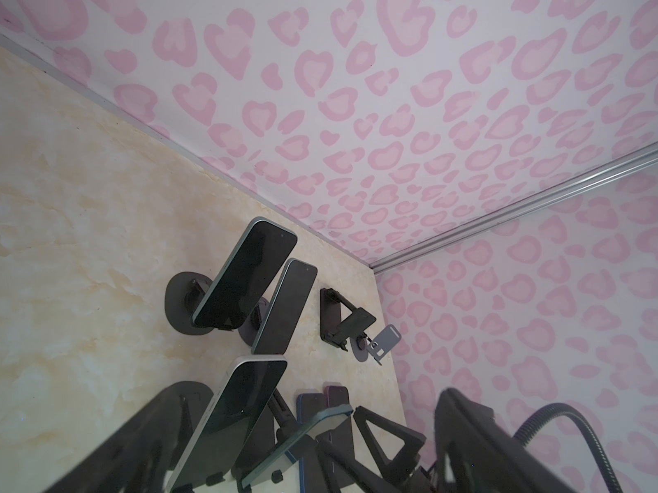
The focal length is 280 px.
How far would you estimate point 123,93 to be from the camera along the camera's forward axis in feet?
1.26

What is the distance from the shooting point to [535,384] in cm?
68.6

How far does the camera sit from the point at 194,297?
36.7cm

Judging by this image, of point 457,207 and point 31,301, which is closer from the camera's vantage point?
point 31,301

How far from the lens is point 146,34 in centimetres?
33.4

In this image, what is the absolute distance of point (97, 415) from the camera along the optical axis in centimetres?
24.7

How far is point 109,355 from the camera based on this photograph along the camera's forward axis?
0.886 ft

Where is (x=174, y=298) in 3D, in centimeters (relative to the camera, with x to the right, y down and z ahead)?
(-20.5, 6.5, 34.8)

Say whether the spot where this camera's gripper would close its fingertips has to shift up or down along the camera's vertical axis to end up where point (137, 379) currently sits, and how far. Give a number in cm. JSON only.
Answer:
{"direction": "down", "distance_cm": 8.5}

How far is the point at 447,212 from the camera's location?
2.585 feet

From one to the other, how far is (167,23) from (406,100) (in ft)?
1.21

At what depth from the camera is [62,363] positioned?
0.24 metres

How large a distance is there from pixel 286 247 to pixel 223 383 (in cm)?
15.2

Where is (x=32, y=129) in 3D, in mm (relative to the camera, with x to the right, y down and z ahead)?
(-333, -124, 283)

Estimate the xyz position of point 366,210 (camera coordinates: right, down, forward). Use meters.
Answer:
(0.092, -0.087, 0.720)

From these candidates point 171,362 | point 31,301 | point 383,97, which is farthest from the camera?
point 383,97

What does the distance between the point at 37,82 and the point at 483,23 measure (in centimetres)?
58.5

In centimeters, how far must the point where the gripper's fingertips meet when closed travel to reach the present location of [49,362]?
28.7

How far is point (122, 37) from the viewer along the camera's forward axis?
331 millimetres

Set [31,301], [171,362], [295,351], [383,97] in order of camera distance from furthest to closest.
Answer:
1. [295,351]
2. [383,97]
3. [171,362]
4. [31,301]

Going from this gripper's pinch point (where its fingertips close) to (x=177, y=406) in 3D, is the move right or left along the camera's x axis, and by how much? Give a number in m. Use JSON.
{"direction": "left", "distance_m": 0.043}

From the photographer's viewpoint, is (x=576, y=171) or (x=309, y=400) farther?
(x=576, y=171)

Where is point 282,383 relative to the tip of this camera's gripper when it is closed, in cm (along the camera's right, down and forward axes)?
(-6.9, 16.0, 35.7)

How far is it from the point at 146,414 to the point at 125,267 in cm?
30.8

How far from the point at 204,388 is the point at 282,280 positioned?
0.16m

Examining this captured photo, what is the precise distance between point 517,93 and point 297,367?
1.961ft
